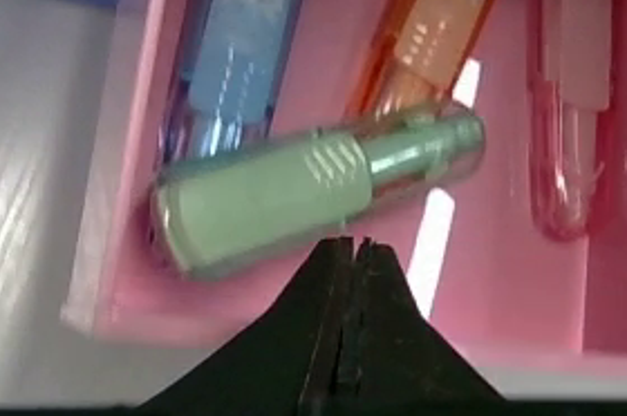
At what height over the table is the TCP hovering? About 150 mm
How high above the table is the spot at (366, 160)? About 103 mm
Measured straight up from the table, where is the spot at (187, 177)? About 101 mm
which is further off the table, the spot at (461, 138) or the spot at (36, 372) The spot at (461, 138)
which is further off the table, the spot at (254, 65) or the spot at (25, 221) The spot at (254, 65)
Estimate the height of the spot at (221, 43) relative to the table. About 92 mm
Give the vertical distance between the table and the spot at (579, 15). About 94 mm
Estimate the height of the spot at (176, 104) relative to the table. About 87 mm
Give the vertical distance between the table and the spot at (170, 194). About 101 mm
